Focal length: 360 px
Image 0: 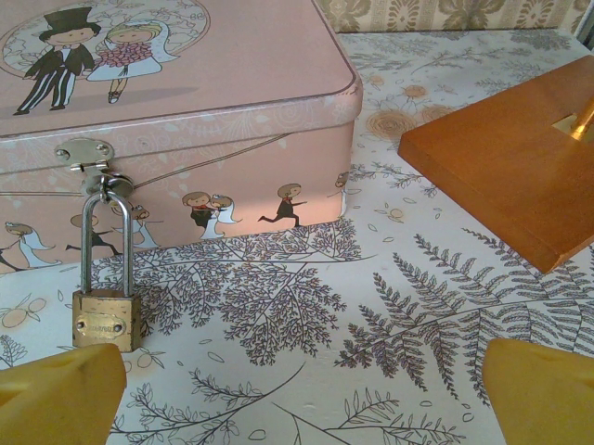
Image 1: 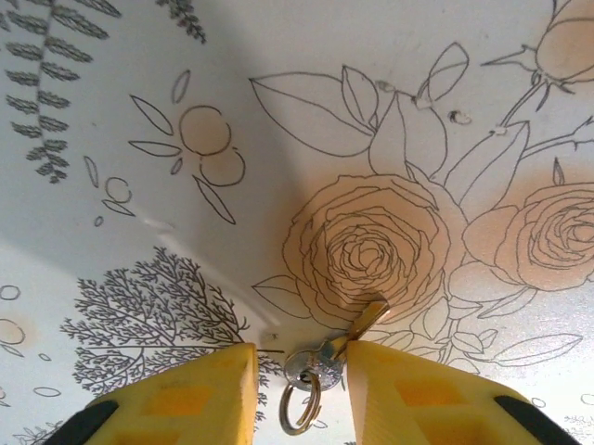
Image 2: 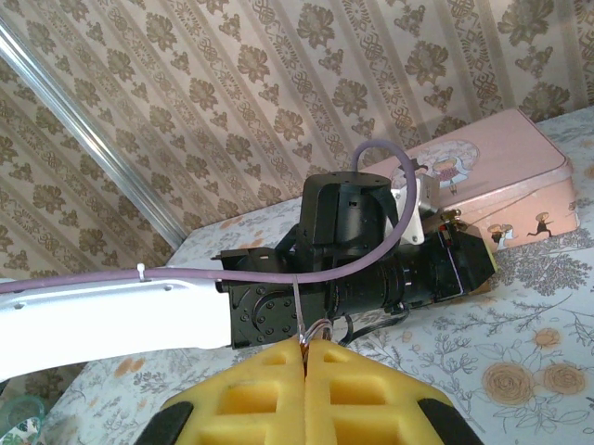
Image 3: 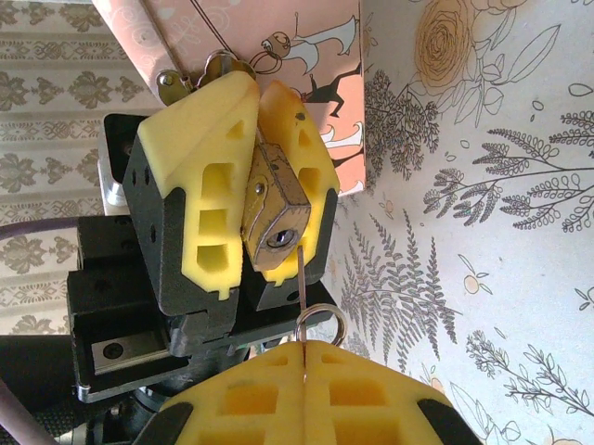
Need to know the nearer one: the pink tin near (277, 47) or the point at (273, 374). The point at (273, 374).
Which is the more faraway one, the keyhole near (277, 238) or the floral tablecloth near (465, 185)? The floral tablecloth.
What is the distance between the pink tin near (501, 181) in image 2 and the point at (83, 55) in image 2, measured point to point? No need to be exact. 86 centimetres.
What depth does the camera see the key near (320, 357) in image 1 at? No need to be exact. 9 centimetres.
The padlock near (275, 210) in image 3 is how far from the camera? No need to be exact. 10 centimetres.
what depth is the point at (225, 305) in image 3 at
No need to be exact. 12 centimetres.
